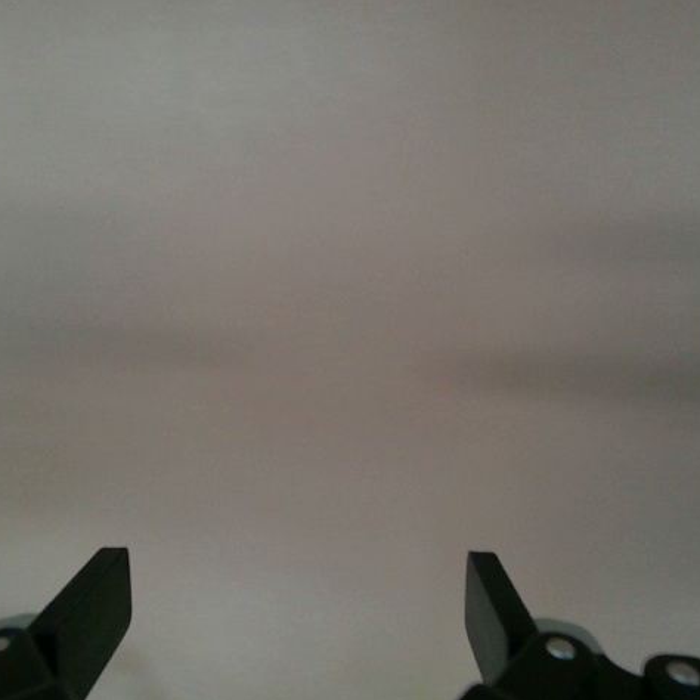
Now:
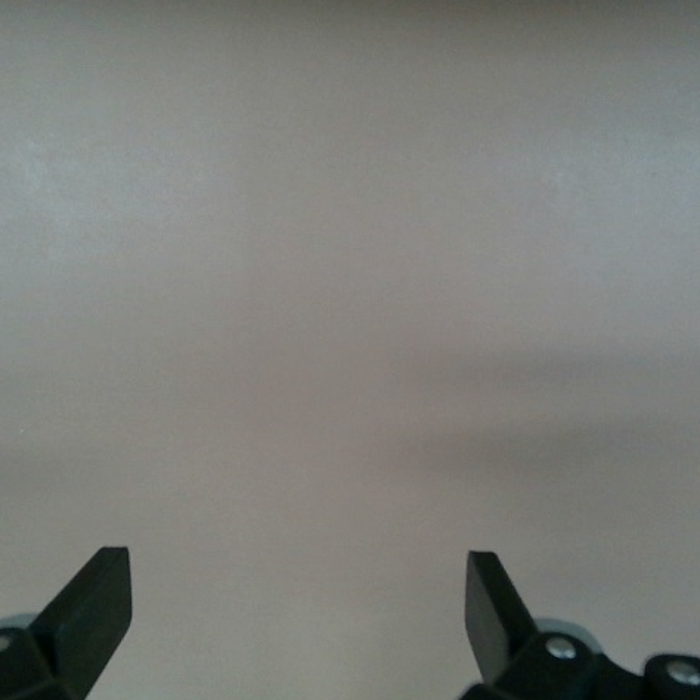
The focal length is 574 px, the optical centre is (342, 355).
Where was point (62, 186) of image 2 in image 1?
[250, 136]
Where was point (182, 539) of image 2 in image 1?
[361, 534]
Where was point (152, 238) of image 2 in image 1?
[353, 202]
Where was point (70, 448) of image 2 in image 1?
[249, 429]
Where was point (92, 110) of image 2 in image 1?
[289, 36]
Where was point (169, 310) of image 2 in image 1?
[366, 290]
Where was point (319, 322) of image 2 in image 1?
[552, 317]
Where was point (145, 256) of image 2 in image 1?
[343, 224]
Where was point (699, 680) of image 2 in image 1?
on the gripper
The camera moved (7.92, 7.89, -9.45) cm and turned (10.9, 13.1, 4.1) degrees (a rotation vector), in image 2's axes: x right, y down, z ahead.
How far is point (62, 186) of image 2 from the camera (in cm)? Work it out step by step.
Same point in image 1: (250, 136)
Lens distortion: small
Corrected for the turn = (250, 136) rotated by (-10.9, -13.1, -4.1) degrees = (104, 256)
Disparity in y = 256 - 186 = 70 px
Pixels from centre = 256 - 355 = -99 px
Depth = (focal length * move down - pixels from centre * move ahead) / disparity = (574 * 7.89 - (-99) * (-9.45)) / 70 = (4528.86 - 935.55) / 70 = 3593.31 / 70 = 51.3 cm
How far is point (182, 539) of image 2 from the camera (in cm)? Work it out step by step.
Same point in image 1: (361, 534)
Lens distortion: small
Corrected for the turn = (361, 534) rotated by (-10.9, -13.1, -4.1) degrees = (242, 671)
Disparity in y = 671 - 539 = 132 px
Pixels from centre = 671 - 355 = 316 px
Depth = (focal length * move down - pixels from centre * move ahead) / disparity = (574 * 7.89 - 316 * (-9.45)) / 132 = (4528.86 - (-2986.2)) / 132 = 7515.06 / 132 = 56.9 cm
